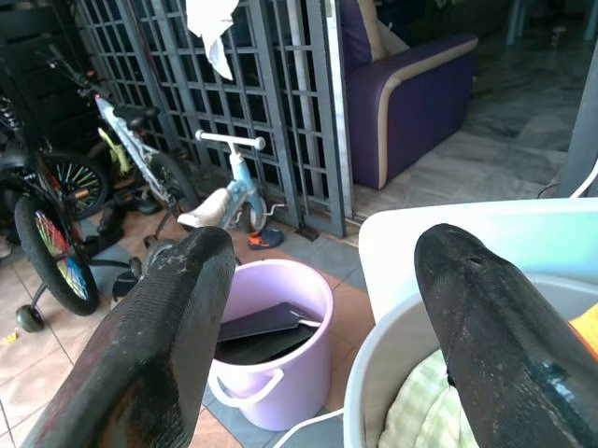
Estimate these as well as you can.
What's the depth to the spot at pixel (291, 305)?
0.93 metres.
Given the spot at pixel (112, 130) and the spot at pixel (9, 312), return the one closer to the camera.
The spot at pixel (9, 312).
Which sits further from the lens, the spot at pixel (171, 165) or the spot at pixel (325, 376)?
The spot at pixel (171, 165).
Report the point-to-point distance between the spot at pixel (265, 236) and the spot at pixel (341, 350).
0.55 metres.
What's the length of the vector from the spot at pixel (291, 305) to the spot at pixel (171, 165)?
0.76 metres.
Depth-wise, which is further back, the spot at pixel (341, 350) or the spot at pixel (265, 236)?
The spot at pixel (265, 236).
